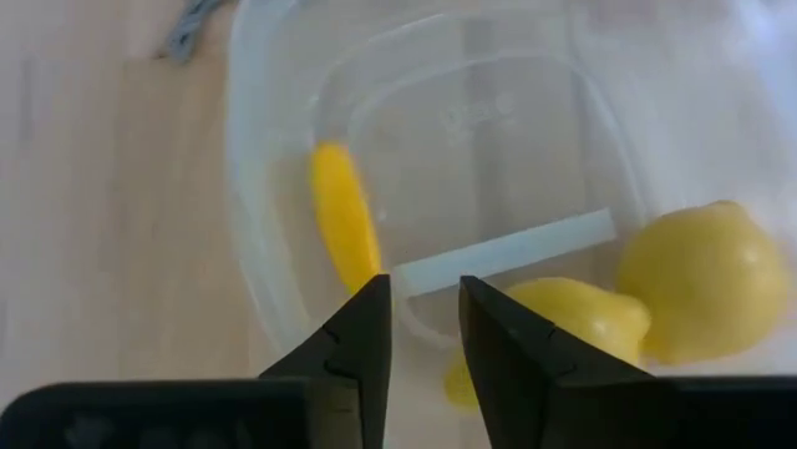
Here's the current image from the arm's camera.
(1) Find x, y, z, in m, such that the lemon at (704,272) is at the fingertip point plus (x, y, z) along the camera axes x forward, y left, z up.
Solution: (0.005, -0.078, 0.004)
